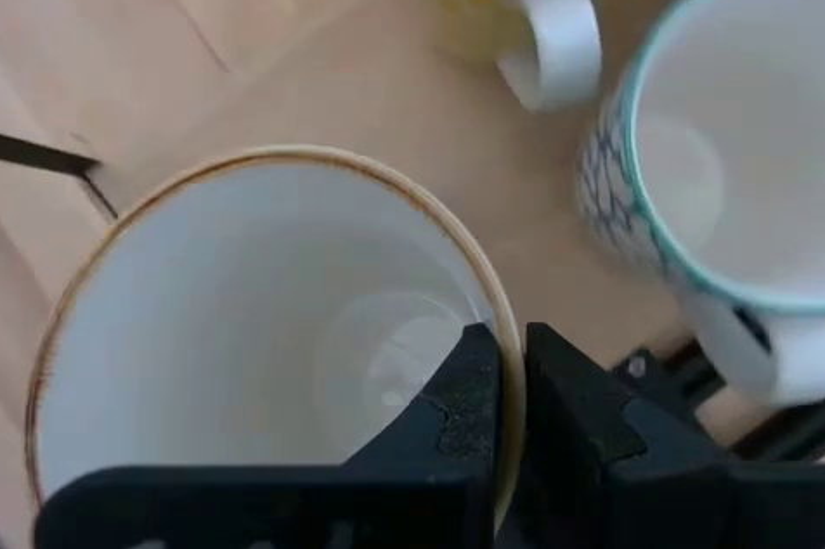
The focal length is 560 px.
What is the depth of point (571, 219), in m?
0.235
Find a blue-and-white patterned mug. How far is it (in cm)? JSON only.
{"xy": [732, 203], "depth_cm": 23.0}
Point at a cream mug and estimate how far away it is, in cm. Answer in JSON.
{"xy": [274, 298], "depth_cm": 14.1}
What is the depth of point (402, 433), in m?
0.064
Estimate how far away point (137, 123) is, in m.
0.276
